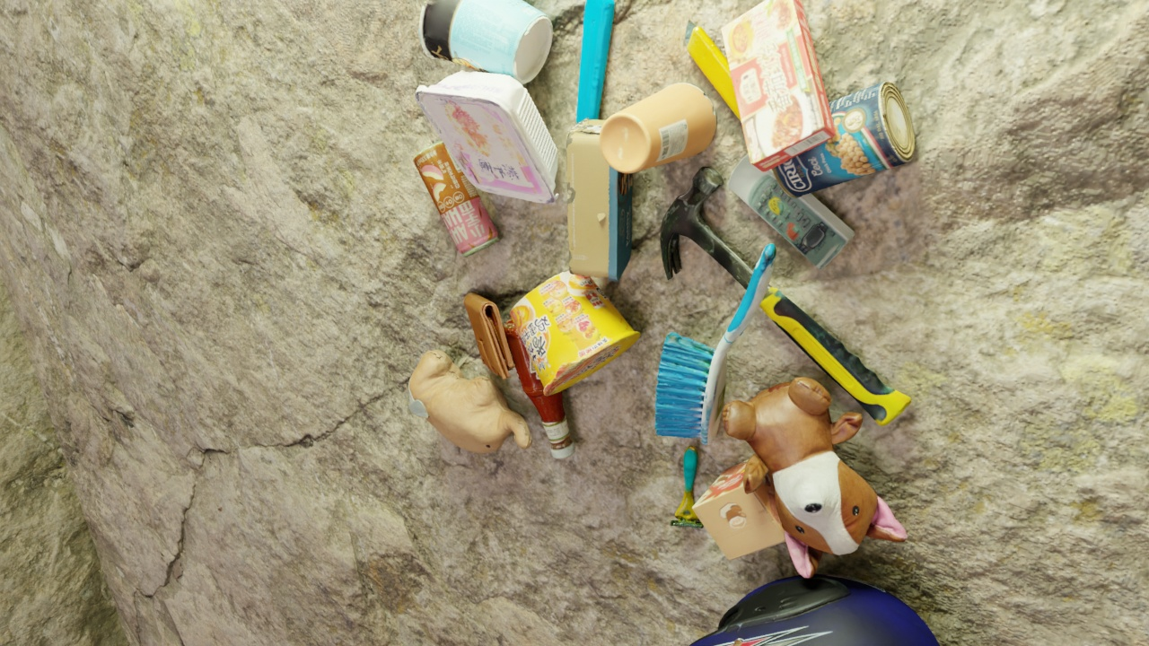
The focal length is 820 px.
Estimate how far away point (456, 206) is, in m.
1.050
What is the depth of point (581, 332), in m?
0.948
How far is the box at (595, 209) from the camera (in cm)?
92.2
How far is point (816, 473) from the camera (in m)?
0.797
